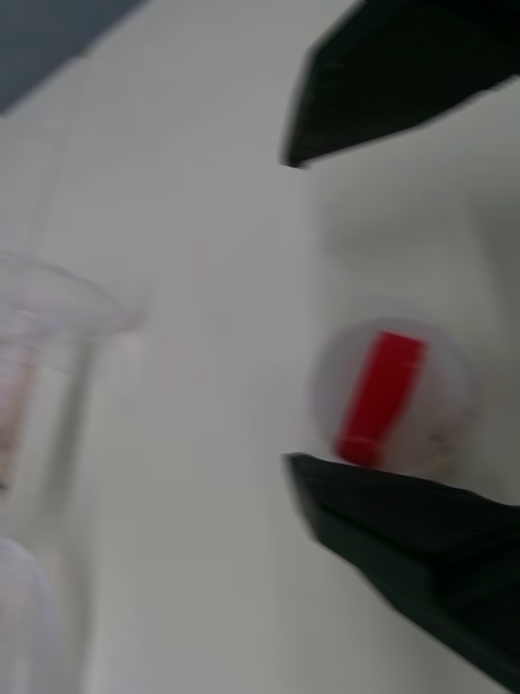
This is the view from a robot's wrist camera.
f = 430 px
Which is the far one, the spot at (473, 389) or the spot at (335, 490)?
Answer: spot at (473, 389)
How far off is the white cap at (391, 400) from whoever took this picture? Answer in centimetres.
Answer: 10
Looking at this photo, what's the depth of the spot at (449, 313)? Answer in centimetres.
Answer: 11
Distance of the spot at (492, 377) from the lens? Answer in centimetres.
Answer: 10
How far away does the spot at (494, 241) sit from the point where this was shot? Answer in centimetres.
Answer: 11
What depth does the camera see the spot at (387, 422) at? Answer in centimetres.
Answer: 10
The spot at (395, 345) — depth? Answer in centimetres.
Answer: 10
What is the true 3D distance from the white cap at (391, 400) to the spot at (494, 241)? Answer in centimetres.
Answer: 5
